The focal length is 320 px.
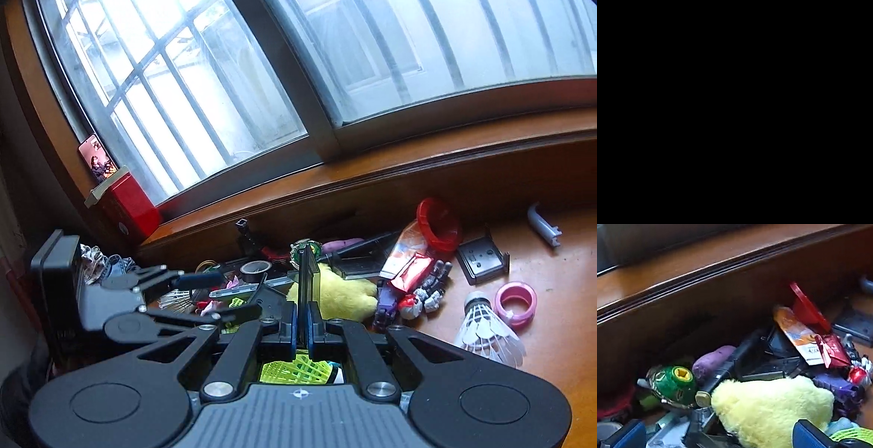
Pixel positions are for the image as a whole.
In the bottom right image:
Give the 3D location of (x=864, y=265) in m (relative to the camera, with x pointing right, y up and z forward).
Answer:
(0.192, 0.105, 0.442)

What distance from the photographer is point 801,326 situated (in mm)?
347

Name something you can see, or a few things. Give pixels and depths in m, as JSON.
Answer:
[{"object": "yellow hex socket", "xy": [682, 374], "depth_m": 0.278}, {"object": "pale yellow plush toy", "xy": [769, 410], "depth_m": 0.219}]

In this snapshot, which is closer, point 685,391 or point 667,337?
point 685,391

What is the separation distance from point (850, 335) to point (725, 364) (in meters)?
0.14

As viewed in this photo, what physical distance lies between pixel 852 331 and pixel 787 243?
12.6 centimetres

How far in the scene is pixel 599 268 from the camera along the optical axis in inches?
14.35

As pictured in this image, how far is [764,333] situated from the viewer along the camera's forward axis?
1.106ft

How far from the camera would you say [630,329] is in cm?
28.6

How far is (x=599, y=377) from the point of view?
0.29 meters

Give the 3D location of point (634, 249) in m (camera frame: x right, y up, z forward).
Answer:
(-0.117, 0.103, 0.359)

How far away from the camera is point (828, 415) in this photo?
9.55 inches

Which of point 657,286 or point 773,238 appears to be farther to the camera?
point 773,238

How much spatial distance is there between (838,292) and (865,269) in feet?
0.21

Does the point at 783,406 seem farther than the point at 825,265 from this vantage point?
No

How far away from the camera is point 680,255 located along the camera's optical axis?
0.36 metres

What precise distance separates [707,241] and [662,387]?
20.3 cm

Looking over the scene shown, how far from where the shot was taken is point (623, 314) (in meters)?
0.28
